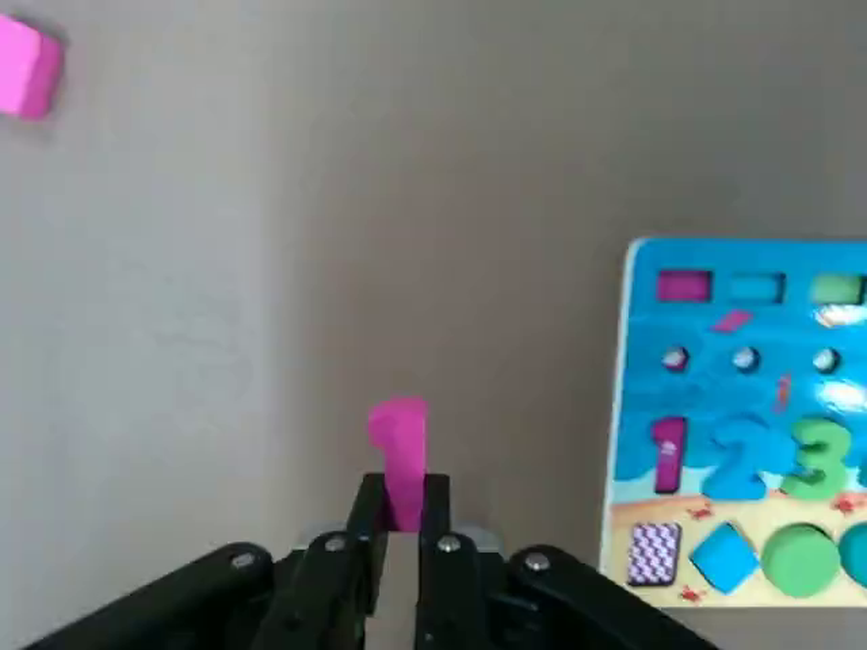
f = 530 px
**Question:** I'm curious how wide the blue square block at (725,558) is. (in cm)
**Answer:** 2.7 cm

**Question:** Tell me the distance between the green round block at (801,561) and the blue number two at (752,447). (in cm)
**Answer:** 6.4 cm

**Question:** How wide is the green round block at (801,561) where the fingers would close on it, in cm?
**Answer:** 3.7 cm

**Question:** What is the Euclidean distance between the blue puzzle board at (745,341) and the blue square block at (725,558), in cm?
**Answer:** 10.5 cm

